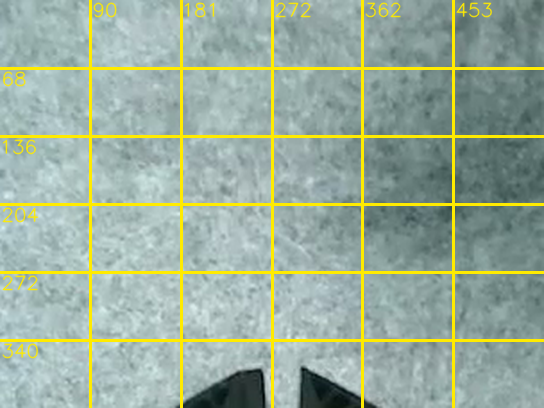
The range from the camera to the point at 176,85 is 15.6cm.
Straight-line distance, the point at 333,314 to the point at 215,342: 2.5cm.
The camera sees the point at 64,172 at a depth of 16.3cm.
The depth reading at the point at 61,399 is 17.1cm.
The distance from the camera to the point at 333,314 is 15.6cm.
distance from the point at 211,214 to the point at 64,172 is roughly 3.1cm
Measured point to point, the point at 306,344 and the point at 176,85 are 5.6cm apart.
